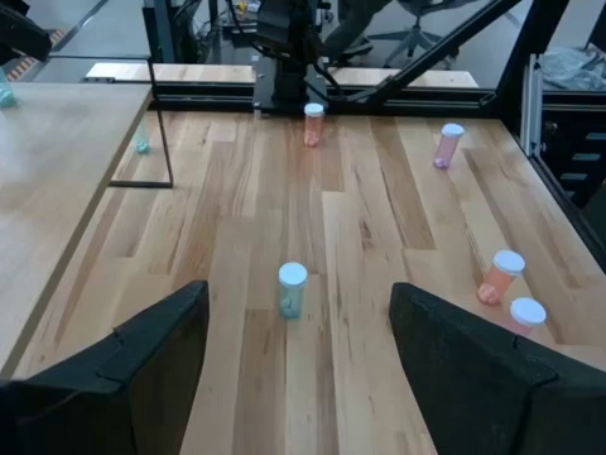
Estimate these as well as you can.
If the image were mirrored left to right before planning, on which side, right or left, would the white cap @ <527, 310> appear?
left

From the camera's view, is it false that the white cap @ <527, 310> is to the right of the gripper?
no

